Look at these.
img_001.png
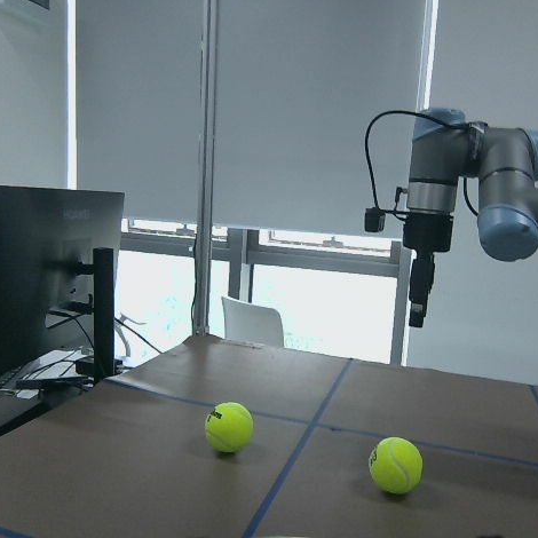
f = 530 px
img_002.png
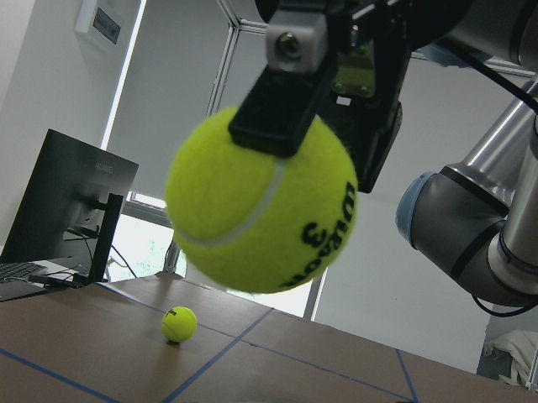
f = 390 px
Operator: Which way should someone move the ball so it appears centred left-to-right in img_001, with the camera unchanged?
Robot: Left.
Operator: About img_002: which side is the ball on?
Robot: Left.
